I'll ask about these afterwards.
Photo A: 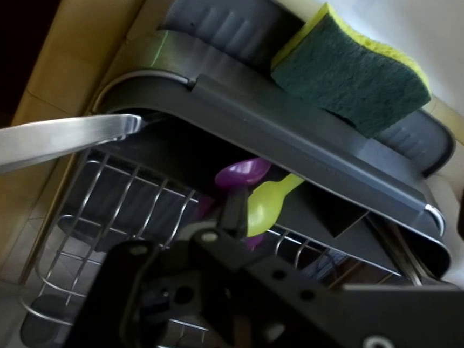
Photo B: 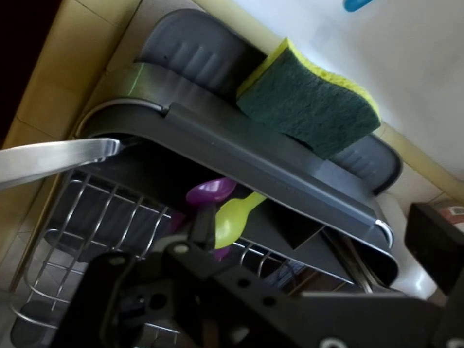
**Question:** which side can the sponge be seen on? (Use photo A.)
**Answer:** Right

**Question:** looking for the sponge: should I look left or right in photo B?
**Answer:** Right

